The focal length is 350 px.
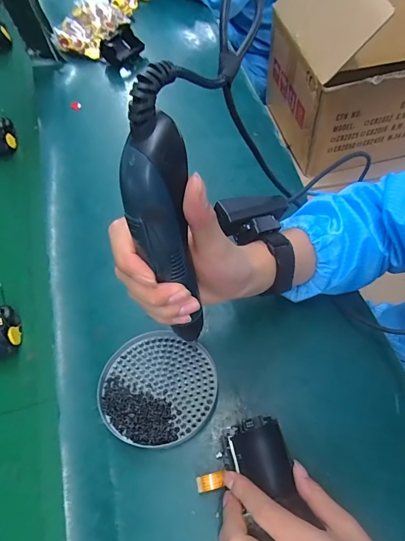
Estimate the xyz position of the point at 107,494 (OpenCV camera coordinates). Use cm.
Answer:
(-8.4, 20.5, 30.9)

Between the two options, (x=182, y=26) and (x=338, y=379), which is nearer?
(x=338, y=379)

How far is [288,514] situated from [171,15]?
3.201 ft

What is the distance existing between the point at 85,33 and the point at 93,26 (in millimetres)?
23

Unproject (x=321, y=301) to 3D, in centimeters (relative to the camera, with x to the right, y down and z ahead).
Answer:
(14.2, 3.8, 39.1)

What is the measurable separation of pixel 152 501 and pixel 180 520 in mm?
31

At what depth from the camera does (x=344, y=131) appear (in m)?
0.727

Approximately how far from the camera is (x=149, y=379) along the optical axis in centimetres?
35.6

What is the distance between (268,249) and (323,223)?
0.084 metres

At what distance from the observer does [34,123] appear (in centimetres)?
61.9

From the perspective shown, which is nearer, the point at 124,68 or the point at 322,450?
the point at 322,450

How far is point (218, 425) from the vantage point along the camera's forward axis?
1.091 feet

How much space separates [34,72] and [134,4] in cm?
31.5

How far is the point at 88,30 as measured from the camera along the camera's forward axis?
2.411 feet

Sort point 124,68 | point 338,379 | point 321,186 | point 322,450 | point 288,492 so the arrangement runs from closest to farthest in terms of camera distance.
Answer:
point 288,492
point 322,450
point 338,379
point 124,68
point 321,186

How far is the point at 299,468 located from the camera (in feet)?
0.924

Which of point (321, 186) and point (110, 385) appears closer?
point (110, 385)

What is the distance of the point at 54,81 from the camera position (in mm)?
680

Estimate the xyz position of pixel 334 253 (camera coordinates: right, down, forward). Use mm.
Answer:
(139, -15, 348)

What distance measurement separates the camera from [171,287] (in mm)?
257

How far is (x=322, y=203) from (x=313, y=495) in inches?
11.26

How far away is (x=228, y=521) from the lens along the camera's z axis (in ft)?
0.791

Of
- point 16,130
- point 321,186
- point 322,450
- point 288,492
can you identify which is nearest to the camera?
point 288,492
